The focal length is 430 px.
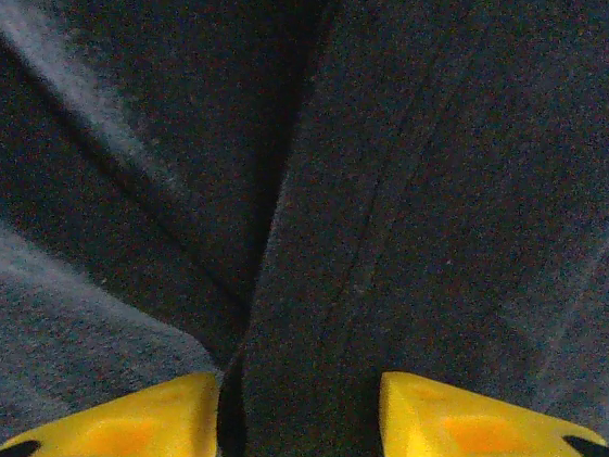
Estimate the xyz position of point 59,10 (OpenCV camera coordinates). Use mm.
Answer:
(-33, -30, 57)

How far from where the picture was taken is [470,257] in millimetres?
85

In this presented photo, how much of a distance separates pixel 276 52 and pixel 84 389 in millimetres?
80

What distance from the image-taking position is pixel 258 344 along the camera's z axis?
7.9 centimetres

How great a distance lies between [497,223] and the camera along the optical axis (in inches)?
3.31

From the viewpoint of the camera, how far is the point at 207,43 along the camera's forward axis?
0.063m

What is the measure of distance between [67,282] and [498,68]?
84mm

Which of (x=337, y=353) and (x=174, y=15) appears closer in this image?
(x=174, y=15)

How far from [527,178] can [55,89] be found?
83 millimetres

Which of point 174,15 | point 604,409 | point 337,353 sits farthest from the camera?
point 604,409

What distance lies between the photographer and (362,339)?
0.084 meters

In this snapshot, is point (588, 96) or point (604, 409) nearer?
point (588, 96)

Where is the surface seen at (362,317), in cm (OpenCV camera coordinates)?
(1.1, 1.7, 8.2)

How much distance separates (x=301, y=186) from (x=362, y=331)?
32 mm

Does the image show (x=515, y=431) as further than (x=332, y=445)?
No

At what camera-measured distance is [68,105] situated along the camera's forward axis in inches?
2.51

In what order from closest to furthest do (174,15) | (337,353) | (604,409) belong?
(174,15) → (337,353) → (604,409)

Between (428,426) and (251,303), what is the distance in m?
0.036

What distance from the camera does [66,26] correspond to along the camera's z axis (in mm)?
58

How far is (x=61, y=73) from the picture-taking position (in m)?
0.061

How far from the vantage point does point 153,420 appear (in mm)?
69

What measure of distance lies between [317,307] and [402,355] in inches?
0.91

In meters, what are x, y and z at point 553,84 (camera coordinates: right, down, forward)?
(0.043, -0.025, 0.075)
